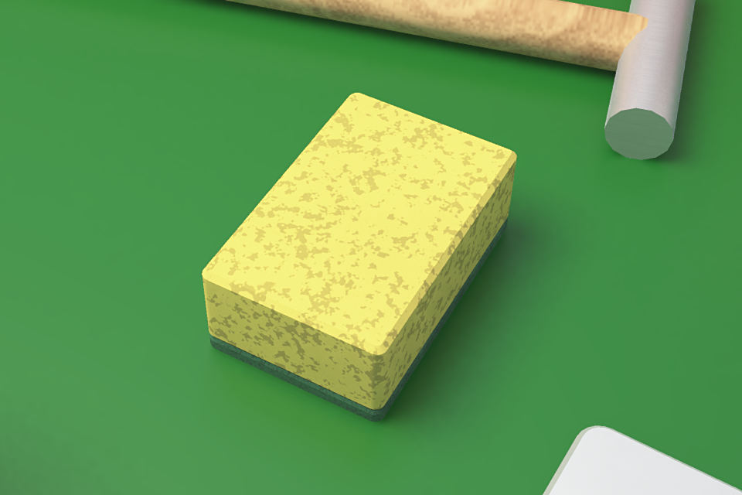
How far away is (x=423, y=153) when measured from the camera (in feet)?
1.513

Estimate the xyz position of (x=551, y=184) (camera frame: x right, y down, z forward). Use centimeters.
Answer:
(7.1, -2.5, 50.8)

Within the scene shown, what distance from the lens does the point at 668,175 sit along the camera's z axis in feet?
1.683

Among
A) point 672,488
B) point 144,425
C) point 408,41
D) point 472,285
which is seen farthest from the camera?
point 408,41

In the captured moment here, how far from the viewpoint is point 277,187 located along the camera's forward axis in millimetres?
448

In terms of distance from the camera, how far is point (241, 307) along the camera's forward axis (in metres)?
0.423

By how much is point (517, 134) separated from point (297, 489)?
0.187m

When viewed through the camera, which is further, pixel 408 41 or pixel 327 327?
pixel 408 41

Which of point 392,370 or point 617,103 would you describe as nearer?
point 392,370

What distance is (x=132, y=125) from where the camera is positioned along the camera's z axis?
52.6cm

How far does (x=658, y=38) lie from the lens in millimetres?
528

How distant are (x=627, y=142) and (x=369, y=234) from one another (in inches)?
5.29

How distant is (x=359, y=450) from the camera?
0.425 metres

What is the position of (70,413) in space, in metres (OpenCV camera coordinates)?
(-0.100, 0.055, 0.432)

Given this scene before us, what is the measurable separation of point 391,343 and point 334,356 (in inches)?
0.83

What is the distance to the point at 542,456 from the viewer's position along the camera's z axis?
1.392 ft

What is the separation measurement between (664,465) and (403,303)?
97mm

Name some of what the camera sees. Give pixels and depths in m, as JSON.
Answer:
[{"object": "sponge", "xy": [359, 254], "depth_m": 0.429}]
